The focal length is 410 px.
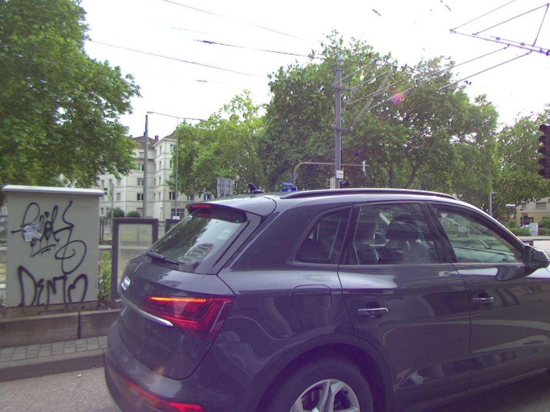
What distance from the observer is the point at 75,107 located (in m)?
32.7

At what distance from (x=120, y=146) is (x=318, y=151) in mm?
18766

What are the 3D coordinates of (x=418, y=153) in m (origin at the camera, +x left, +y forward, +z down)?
(-15.58, 43.14, -5.48)

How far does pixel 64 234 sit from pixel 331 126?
591 inches

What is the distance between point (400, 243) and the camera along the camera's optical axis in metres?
2.97

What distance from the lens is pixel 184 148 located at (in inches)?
2569

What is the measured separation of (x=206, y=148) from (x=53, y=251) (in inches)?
2280

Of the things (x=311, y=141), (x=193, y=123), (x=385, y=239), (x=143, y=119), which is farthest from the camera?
(x=193, y=123)

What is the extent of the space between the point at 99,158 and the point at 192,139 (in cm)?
3587

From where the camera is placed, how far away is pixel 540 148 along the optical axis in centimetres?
979

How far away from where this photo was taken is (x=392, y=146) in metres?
35.1

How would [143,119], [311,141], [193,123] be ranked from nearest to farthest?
1. [143,119]
2. [311,141]
3. [193,123]

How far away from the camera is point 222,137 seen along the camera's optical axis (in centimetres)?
6047

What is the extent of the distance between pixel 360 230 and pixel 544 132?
884 centimetres

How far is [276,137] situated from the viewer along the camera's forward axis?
45.8 meters

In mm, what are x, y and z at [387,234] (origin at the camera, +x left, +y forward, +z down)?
(-864, 3040, 210)

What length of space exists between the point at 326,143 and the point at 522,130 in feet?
150

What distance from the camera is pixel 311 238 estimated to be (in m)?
2.52

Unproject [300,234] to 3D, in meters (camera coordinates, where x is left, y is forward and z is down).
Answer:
(-0.14, 2.23, 0.15)

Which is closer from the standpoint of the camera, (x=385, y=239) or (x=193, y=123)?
(x=385, y=239)

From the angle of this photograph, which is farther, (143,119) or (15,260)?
(143,119)

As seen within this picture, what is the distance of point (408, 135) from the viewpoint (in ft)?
121

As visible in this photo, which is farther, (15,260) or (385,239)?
(15,260)
